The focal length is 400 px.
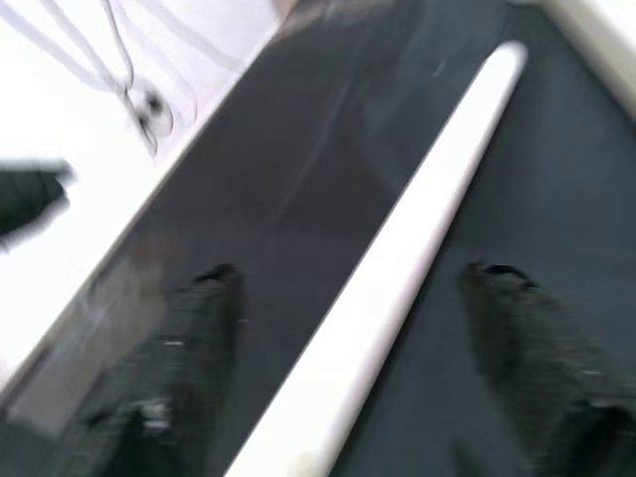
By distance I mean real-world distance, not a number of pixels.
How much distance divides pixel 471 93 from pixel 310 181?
0.122 meters

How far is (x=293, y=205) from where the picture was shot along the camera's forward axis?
28.5cm

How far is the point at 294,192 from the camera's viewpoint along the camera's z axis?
11.58 inches

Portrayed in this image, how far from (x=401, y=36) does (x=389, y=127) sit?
0.440ft

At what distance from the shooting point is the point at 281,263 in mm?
254

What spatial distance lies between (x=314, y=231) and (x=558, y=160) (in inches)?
5.95

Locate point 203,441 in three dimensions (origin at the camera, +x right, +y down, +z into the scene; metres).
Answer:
(-0.019, 0.035, 0.067)

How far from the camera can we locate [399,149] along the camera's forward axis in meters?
0.281

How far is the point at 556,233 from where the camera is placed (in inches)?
8.03

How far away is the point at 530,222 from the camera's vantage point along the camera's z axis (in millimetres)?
213

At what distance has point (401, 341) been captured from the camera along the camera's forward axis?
196 millimetres

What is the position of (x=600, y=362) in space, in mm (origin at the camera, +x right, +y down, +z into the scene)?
(45, 20, 63)

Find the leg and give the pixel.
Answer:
(398, 267)

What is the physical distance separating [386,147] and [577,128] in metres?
0.118

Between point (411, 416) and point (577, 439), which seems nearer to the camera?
point (577, 439)

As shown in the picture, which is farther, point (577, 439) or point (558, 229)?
point (558, 229)

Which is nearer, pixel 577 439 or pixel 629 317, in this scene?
pixel 577 439

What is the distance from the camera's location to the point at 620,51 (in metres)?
0.246
